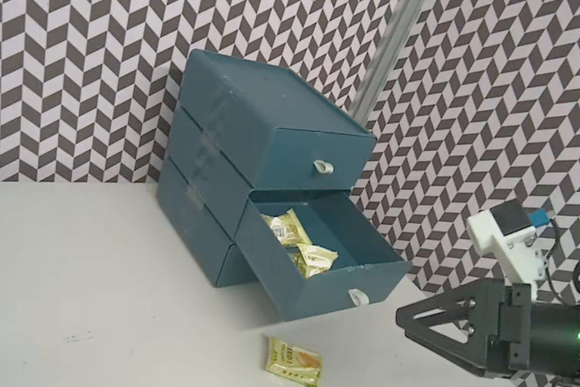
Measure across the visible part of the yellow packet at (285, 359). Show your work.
True size ≈ 7.0 cm
Edge pixels: (267, 353), (321, 372)
Size in pixels = √((321 − 267)² + (372 − 353)²) = 57 px
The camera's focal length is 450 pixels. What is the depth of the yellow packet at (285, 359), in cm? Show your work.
Depth = focal length × true size ÷ size in pixels = 450 × 7.0 ÷ 57 = 55.3 cm
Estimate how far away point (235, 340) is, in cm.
56.8
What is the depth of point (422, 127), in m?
0.865
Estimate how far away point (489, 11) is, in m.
0.755
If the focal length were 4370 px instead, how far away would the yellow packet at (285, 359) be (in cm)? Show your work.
Depth = focal length × true size ÷ size in pixels = 4370 × 7.0 ÷ 57 = 536.7 cm
